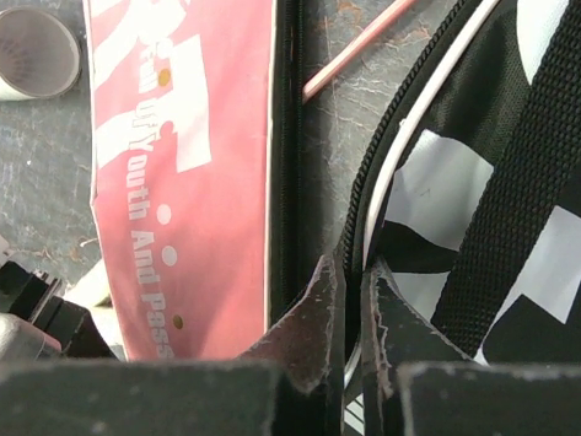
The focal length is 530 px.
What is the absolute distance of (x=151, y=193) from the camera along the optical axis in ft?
1.093

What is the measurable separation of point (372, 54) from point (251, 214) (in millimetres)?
105

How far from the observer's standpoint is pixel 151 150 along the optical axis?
0.337 meters

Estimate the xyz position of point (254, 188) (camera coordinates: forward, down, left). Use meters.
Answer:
(0.286, -0.016, 0.018)

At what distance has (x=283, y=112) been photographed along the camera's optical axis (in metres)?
0.280

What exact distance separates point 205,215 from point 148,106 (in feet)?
0.297

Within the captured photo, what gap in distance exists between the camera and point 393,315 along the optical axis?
0.096 meters

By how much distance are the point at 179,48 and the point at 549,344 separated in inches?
10.49

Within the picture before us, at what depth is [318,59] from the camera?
0.289 meters

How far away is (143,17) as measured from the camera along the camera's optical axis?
0.362 meters

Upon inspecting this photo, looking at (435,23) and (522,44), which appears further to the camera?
(435,23)

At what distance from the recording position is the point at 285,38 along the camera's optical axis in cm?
28.1

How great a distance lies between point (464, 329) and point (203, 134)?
0.198 metres

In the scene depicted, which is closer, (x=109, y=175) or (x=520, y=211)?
(x=520, y=211)

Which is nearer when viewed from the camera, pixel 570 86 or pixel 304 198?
pixel 570 86

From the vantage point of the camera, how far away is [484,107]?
146 mm

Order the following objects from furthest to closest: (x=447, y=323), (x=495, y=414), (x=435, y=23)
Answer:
(x=435, y=23) → (x=447, y=323) → (x=495, y=414)

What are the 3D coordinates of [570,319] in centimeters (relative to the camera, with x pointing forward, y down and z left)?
(20.1, 4.1, -11.2)

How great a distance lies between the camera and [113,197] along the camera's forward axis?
1.166ft

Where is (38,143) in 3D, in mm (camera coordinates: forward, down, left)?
(491, -65, 216)

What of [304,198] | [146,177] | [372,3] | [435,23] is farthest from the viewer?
[146,177]

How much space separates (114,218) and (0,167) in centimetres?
24.8

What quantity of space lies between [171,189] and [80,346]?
105 millimetres
